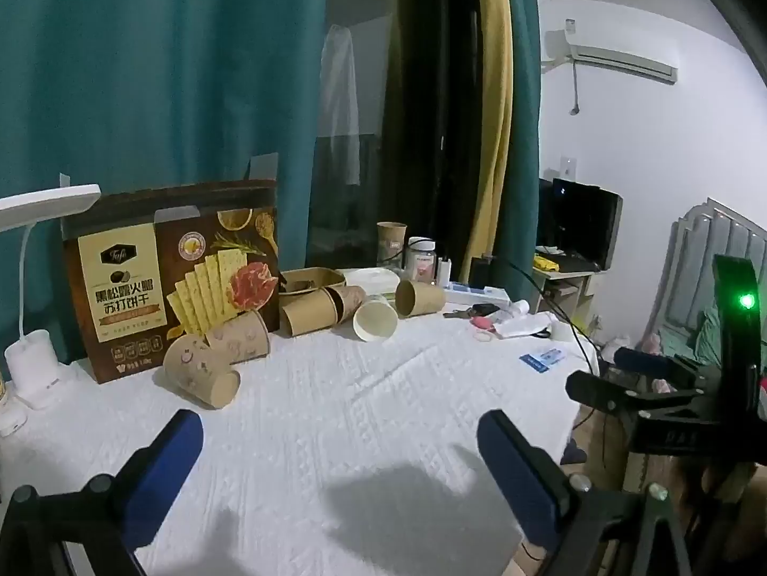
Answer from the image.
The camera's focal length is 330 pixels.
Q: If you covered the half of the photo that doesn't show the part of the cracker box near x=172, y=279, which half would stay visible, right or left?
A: Left.
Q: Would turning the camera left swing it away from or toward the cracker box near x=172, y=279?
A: Toward.
